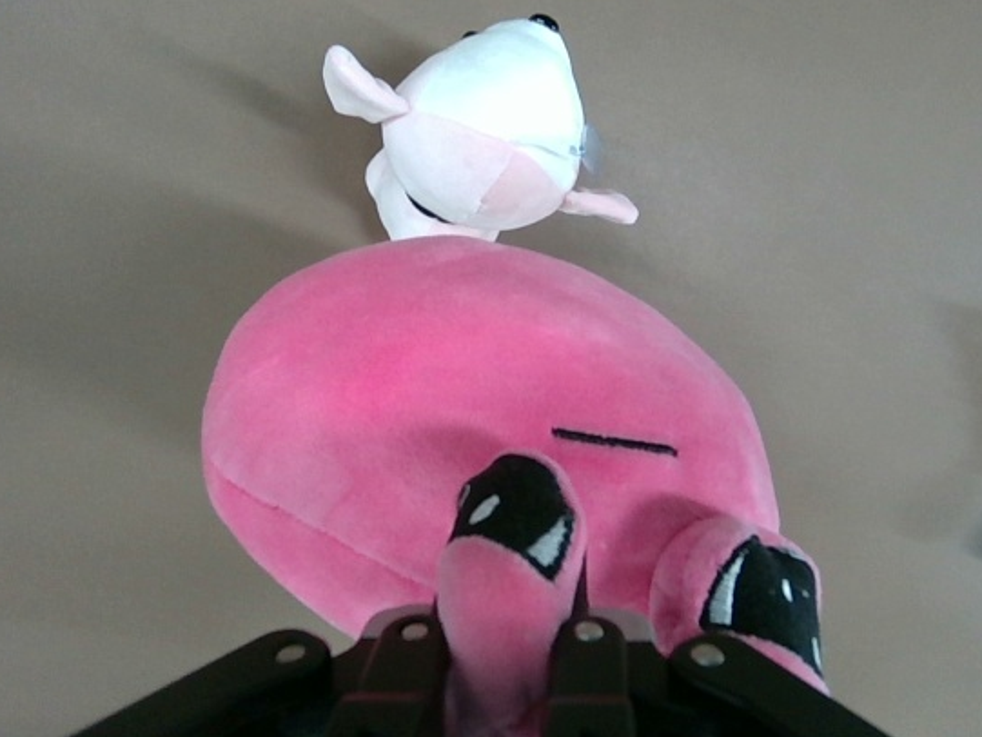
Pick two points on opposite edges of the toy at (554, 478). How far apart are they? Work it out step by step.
Real size ≈ 13.7 cm
Opposite edges: (252, 555), (755, 427)
Size in the image = √((755 − 252)² + (555 − 427)²) = 519 px
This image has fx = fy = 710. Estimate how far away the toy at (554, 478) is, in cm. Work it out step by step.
Distance from the camera = focal length × real size / size in the image = 710 × 13.7 / 519 = 18.7 cm
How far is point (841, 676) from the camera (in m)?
0.745
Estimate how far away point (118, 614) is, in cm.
49.3
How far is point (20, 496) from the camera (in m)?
0.454
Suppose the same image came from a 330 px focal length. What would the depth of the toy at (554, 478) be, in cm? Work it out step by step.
Distance from the camera = focal length × real size / size in the image = 330 × 13.7 / 519 = 8.7 cm
